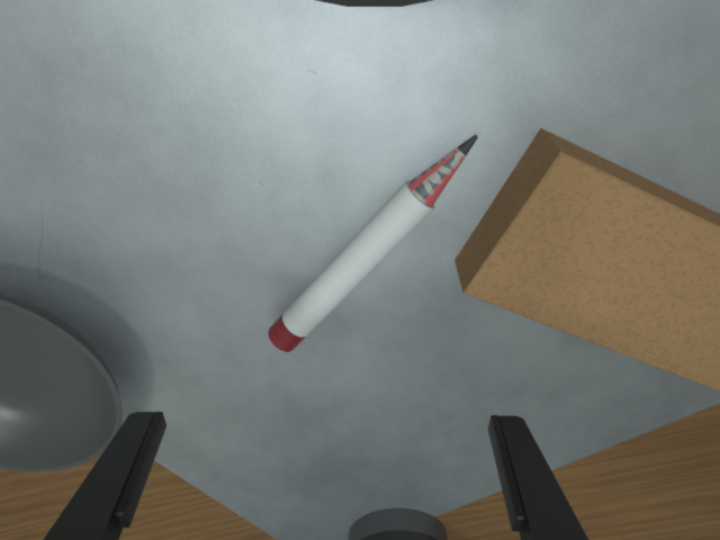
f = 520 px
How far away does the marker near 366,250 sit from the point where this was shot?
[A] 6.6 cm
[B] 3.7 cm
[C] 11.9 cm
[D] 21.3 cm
[D]
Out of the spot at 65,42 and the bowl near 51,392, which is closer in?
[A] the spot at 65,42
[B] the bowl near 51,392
[A]
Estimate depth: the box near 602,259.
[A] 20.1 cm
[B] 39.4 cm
[A]
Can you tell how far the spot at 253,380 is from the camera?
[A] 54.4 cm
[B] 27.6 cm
[B]
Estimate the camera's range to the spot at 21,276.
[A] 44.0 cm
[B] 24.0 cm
[B]
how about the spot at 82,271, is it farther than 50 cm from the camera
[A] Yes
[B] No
[B]
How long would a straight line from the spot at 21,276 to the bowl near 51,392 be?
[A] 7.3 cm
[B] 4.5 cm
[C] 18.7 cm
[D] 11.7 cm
[A]
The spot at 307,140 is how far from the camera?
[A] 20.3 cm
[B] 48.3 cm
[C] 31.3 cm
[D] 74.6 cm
[A]
